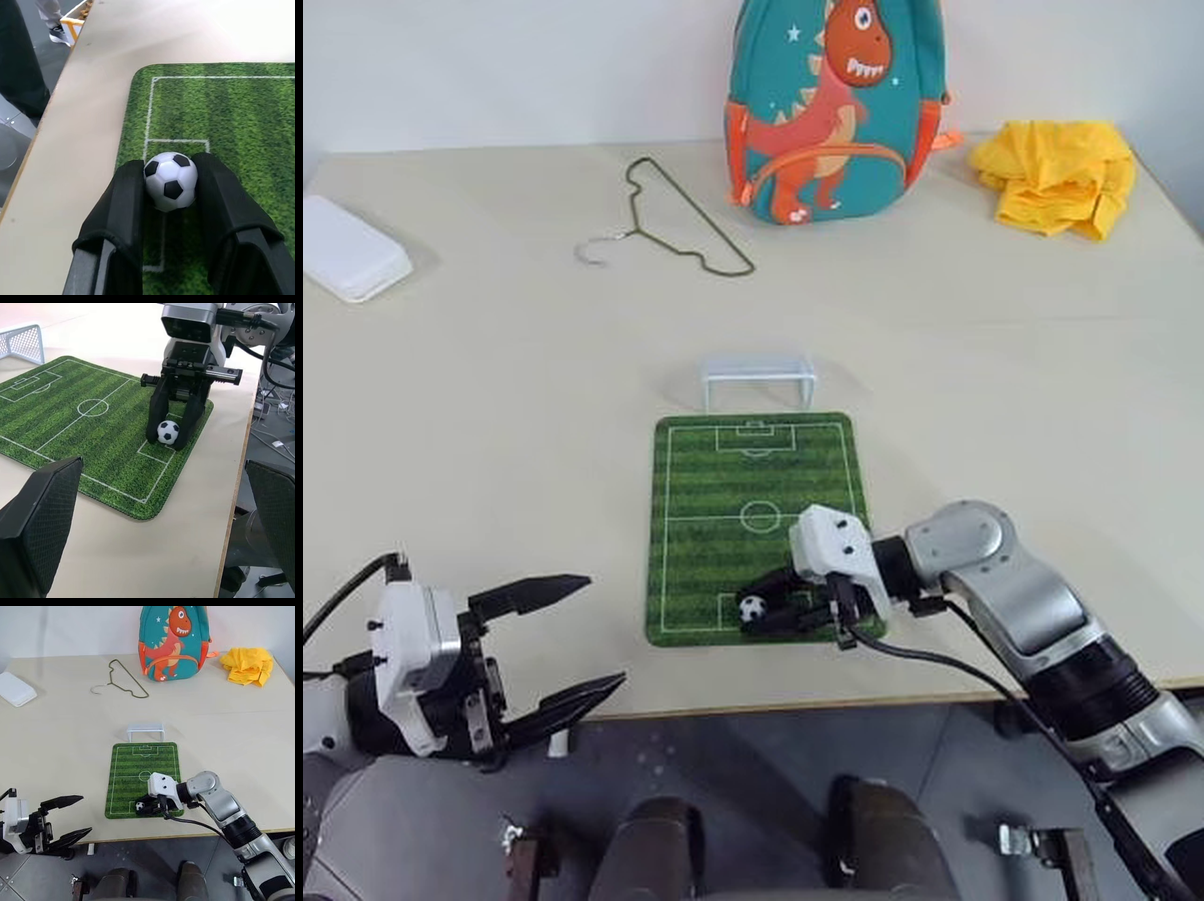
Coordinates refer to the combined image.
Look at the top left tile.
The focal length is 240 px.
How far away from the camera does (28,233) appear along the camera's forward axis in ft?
0.34

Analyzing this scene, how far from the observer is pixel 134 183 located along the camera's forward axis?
0.245ft

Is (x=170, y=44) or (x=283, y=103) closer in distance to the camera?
(x=283, y=103)

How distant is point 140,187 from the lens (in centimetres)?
7.4

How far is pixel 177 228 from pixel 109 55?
134mm

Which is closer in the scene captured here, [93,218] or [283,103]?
[93,218]

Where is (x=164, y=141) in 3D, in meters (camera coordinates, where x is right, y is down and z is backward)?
(0.008, -0.003, -0.115)

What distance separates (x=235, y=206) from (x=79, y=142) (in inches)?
3.49

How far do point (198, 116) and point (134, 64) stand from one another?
66 mm

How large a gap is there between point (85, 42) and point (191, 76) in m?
0.10

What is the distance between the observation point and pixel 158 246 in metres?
0.09

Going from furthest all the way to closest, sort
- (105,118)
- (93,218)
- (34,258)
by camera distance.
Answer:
(105,118) > (34,258) > (93,218)

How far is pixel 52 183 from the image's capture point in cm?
11.6

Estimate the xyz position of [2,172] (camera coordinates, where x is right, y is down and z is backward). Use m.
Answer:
(-0.173, 0.030, -0.296)

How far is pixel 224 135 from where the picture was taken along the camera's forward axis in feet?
0.37

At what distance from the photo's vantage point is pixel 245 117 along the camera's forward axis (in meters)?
0.12

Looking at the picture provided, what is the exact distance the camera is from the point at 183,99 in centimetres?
12.8
